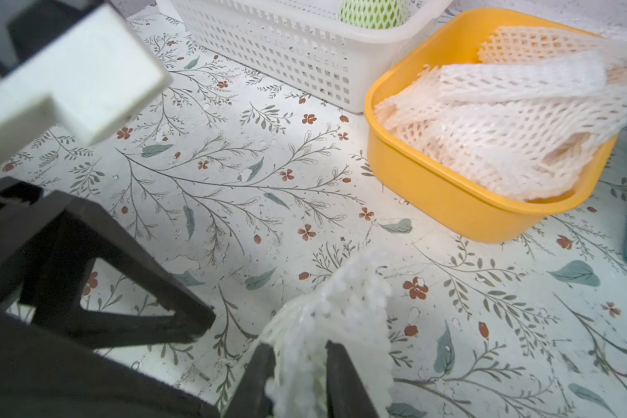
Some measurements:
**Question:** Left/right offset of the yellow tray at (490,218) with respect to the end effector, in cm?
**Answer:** 12.9 cm right

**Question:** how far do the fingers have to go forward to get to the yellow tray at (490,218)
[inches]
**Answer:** 4.3 in

